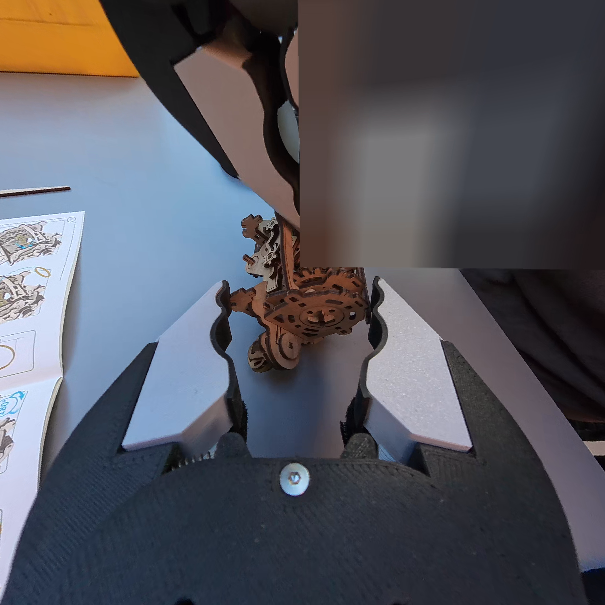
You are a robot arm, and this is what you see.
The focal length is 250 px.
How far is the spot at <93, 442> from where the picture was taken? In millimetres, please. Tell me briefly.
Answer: Maybe 60 mm.
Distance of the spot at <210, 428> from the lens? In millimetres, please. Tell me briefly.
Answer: 68 mm, roughly.
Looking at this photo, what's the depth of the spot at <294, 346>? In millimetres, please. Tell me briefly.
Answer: 145 mm or so.
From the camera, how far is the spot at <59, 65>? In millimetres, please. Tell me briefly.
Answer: Roughly 340 mm.
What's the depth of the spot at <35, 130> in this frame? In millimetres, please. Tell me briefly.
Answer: It's about 278 mm away.
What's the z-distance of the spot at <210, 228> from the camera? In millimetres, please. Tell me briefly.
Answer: Close to 230 mm.
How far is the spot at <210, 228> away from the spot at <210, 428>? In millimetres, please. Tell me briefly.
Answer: 200 mm or so.
